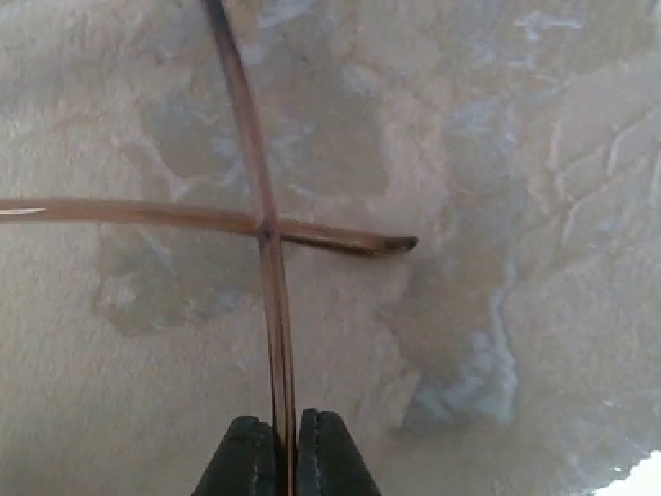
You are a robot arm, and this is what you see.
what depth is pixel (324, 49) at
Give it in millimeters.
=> ~108 millimeters
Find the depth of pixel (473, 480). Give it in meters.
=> ~0.107 meters
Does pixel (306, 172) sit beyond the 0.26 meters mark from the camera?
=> no
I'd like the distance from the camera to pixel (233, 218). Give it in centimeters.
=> ~11.0 centimeters
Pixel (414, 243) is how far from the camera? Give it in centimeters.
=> ~10.8 centimeters
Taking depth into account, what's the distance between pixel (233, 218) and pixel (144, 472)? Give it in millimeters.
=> ~48 millimeters
